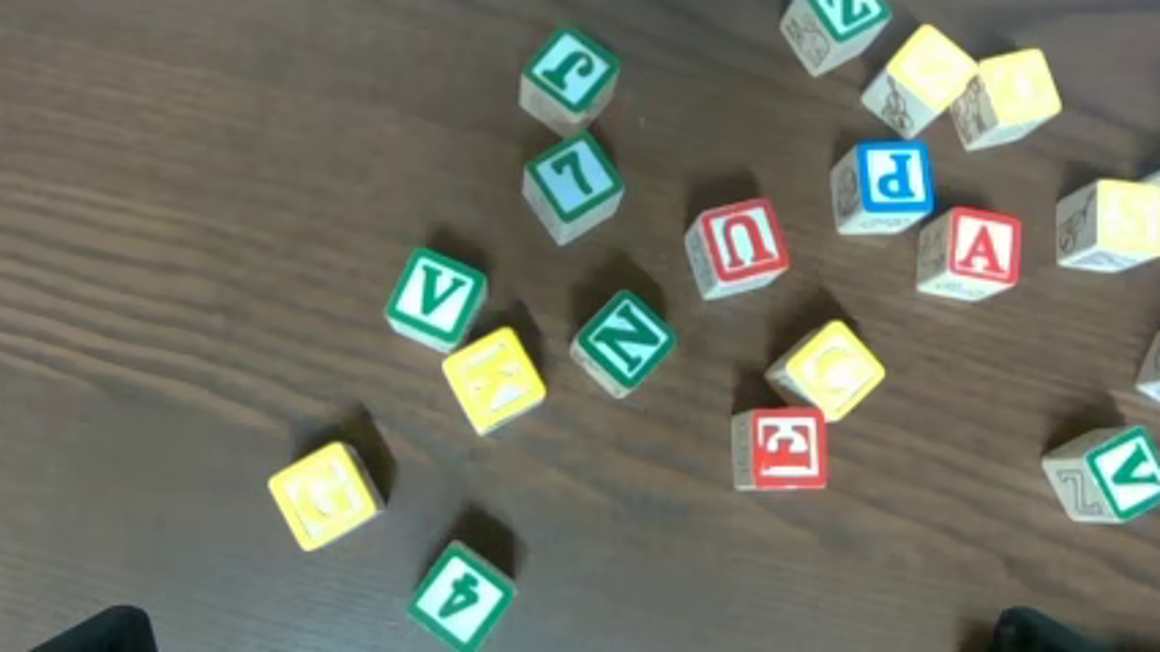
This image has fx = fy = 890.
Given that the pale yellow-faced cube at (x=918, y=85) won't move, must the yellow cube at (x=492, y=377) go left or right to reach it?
right
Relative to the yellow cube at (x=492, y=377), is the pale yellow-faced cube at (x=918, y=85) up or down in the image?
up
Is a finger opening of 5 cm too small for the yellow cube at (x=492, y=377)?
nope
